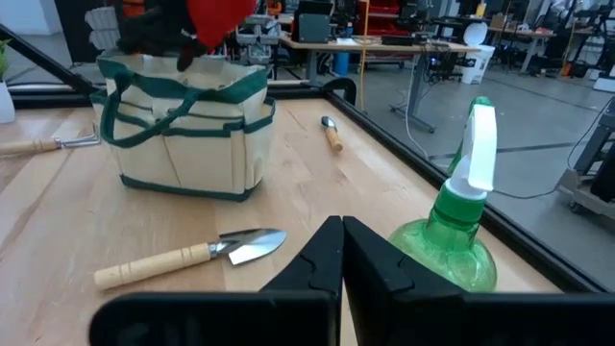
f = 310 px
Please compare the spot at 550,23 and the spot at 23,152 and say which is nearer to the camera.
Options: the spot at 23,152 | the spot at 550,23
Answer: the spot at 23,152
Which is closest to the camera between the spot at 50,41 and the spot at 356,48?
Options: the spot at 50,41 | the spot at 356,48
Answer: the spot at 356,48
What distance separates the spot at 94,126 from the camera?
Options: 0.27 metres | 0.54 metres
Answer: 0.54 metres
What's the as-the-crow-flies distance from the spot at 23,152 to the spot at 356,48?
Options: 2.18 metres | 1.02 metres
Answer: 2.18 metres
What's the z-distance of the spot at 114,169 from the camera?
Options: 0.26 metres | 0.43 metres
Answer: 0.43 metres
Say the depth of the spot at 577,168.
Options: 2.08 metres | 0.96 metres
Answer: 2.08 metres
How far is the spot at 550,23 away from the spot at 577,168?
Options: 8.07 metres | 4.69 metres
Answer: 4.69 metres
